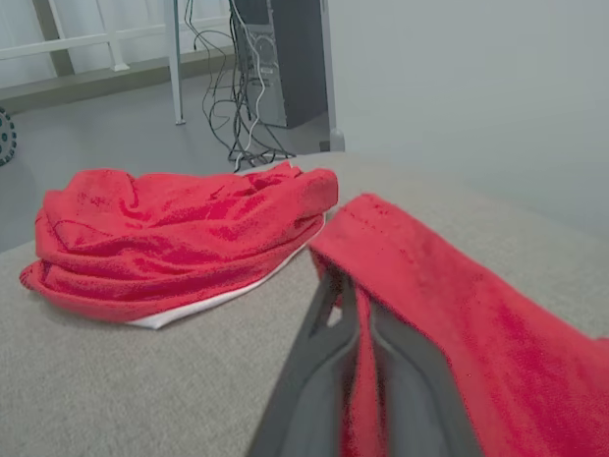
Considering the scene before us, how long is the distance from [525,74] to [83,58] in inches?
83.57

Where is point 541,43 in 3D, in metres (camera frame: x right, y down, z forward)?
(0.304, -0.238, 0.590)

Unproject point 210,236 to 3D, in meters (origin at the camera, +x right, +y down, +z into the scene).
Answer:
(-0.065, 0.005, 0.348)

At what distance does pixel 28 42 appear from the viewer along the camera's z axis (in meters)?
2.12

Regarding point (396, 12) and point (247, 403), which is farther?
point (396, 12)

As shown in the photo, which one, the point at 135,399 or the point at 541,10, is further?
the point at 541,10

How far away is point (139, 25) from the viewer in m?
2.30

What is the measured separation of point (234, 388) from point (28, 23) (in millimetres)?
2327

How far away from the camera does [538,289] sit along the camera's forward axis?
30.4cm

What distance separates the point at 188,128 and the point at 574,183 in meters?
1.47

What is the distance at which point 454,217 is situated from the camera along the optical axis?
0.41 m

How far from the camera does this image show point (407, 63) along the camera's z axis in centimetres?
79.0

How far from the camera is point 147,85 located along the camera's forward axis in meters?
2.40

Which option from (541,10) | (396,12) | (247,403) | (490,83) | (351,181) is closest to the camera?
(247,403)

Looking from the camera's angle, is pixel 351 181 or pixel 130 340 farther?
pixel 351 181

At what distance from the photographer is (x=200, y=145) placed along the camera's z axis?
166.3cm

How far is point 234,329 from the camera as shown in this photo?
302mm

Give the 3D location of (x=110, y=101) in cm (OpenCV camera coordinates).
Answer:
(-84.9, -55.9, 222.5)

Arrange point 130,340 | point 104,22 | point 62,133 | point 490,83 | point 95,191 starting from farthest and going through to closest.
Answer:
1. point 104,22
2. point 62,133
3. point 490,83
4. point 95,191
5. point 130,340

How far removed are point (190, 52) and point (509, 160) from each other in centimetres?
206.8

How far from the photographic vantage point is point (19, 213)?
4.405ft

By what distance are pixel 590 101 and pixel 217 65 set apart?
223.3 centimetres

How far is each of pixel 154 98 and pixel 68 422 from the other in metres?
2.15
